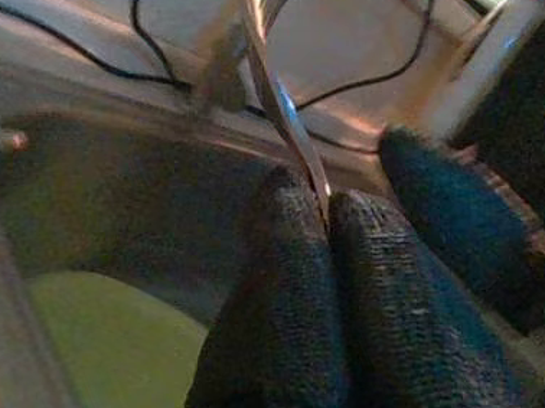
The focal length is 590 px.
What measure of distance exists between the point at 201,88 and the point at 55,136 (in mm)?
152

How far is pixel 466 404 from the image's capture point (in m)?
0.06

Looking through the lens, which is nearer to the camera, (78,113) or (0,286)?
(0,286)

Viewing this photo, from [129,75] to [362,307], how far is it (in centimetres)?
46.0

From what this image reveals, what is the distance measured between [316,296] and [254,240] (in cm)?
1.5

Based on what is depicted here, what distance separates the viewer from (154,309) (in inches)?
19.24

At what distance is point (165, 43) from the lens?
0.53 m

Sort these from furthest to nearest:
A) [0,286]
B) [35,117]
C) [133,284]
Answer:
[133,284] → [35,117] → [0,286]

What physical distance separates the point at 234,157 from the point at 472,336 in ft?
1.59

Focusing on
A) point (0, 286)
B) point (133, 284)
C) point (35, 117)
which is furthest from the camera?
point (133, 284)

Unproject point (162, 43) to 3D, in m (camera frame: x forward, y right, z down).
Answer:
(0.526, -0.101, -0.147)

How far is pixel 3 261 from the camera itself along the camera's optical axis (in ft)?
0.78

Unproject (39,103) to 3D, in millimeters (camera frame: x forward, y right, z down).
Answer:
(379, -153, -66)

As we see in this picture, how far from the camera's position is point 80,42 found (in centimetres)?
47.0

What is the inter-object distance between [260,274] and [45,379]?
6.36 inches

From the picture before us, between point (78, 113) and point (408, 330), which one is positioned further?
point (78, 113)

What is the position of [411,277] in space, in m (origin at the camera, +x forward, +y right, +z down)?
(0.068, 0.016, 0.008)

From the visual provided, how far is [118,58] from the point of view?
19.50 inches

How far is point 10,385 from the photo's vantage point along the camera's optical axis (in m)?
0.19

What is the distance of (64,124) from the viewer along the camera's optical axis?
0.40 metres

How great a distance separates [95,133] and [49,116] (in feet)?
0.15

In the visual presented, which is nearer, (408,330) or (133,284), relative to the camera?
(408,330)

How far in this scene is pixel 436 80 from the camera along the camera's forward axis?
0.83 metres
